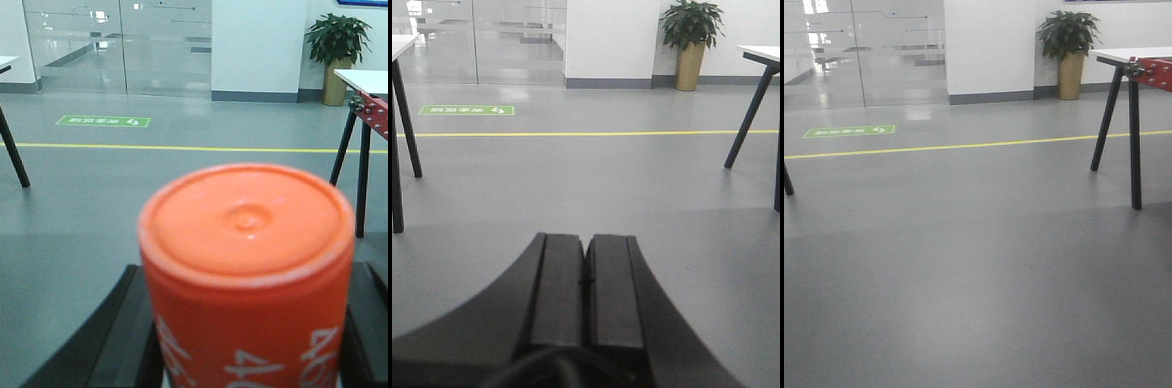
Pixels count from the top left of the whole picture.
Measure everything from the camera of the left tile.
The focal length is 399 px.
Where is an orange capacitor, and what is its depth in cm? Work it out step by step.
Location: (246, 259)
Endpoints: (145, 275), (350, 275)
Size in pixels = 350 - 145 = 205 px
True size ≈ 4.0 cm
Distance = focal length · true size / size in pixels = 399 · 4.0 / 205 = 7.8 cm
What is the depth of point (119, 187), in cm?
251.4
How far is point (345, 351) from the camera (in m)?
0.078
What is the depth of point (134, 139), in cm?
332.8
